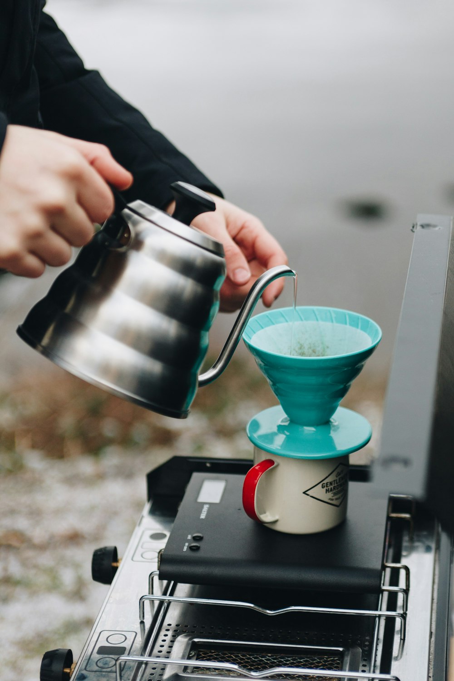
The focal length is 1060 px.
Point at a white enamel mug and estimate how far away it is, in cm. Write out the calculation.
Pixel: (296, 492)
Endpoints: (243, 490), (346, 495)
Size in the image = √((346 - 243)² + (495 - 490)²) = 103 px
Real size ≈ 8.8 cm
Distance = focal length · real size / size in the image = 1060 · 8.8 / 103 = 90.6 cm
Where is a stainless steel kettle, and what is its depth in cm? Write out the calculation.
Pixel: (141, 305)
Endpoints: (78, 374), (213, 203)
Size in the image = √((213 - 78)² + (374 - 203)²) = 218 px
Real size ≈ 16.3 cm
Distance = focal length · real size / size in the image = 1060 · 16.3 / 218 = 79.3 cm
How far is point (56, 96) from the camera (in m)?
1.110
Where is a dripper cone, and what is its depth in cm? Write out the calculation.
Pixel: (311, 356)
Endpoints: (258, 366), (379, 341)
Size in the image = √((379 - 258)² + (366 - 341)²) = 124 px
Real size ≈ 10.7 cm
Distance = focal length · real size / size in the image = 1060 · 10.7 / 124 = 91.5 cm
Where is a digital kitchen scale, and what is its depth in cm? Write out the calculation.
Pixel: (265, 550)
Endpoints: (170, 536), (382, 550)
Size in the image = √((382 - 170)² + (550 - 536)²) = 212 px
Real size ≈ 17.8 cm
Distance = focal length · real size / size in the image = 1060 · 17.8 / 212 = 89.0 cm
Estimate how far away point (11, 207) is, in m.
0.733
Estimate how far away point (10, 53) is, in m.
0.965
